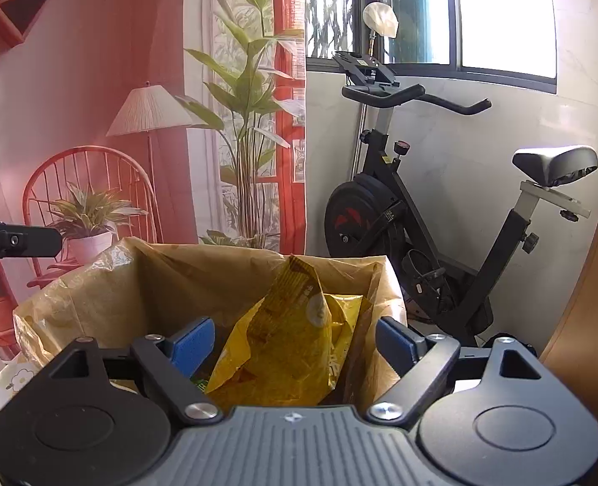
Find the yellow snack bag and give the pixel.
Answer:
(292, 345)

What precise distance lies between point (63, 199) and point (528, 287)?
57.42 inches

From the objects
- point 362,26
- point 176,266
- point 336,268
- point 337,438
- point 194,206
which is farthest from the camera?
point 362,26

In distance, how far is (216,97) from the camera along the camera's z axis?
79.3 centimetres

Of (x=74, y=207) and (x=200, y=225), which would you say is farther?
(x=200, y=225)

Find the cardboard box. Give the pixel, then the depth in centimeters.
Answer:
(85, 286), 26.5 centimeters

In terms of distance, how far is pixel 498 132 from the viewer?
86.8cm

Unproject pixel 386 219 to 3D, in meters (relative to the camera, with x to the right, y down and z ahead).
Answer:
(0.303, -0.081, 1.060)

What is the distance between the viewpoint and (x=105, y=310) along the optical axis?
28.9cm

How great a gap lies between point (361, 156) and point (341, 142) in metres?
0.118

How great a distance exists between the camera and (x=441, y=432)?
0.155 ft

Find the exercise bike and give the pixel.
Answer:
(423, 236)

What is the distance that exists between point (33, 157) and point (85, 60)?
11.07 inches

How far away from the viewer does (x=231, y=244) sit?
1.003m

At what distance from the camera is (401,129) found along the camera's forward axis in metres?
1.265

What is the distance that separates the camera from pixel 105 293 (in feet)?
0.958

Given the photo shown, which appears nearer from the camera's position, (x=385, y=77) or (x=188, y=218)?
(x=188, y=218)

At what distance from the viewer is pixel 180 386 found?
6.5 centimetres

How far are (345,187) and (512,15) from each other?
1028mm

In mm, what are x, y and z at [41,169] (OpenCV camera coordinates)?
(-668, -192, 598)
